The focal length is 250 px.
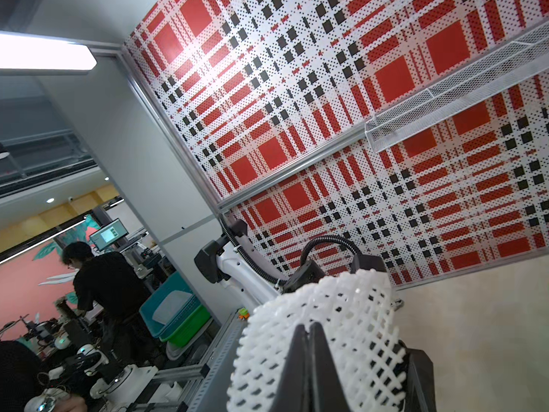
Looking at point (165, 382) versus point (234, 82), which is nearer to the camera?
point (234, 82)

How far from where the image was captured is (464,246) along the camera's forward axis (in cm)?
62.9

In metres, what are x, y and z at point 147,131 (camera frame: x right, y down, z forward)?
(-0.420, -0.235, 0.890)

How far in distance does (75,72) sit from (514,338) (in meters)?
1.086

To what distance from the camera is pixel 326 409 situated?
6.1 cm

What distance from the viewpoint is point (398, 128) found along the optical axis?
53.1 cm

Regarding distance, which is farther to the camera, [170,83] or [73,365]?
[73,365]

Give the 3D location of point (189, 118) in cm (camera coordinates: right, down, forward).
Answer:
(-25.1, -24.8, 78.6)

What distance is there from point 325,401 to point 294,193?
2.294 ft

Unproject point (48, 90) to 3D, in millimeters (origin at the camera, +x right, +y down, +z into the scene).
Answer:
(-796, -386, 982)

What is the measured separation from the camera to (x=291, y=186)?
747 mm

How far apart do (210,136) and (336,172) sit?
1.307ft

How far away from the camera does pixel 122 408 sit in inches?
37.53

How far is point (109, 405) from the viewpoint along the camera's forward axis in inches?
38.60

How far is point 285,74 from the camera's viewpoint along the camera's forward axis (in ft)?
2.053

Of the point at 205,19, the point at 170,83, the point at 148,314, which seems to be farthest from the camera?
the point at 148,314

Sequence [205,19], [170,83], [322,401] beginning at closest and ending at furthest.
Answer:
[322,401]
[205,19]
[170,83]

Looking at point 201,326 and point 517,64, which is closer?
point 517,64

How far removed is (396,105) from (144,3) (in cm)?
69.5

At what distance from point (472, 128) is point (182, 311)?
52.36 inches

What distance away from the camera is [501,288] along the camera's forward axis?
1.644ft

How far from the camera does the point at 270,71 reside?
63.6cm

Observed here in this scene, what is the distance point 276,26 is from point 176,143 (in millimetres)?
449
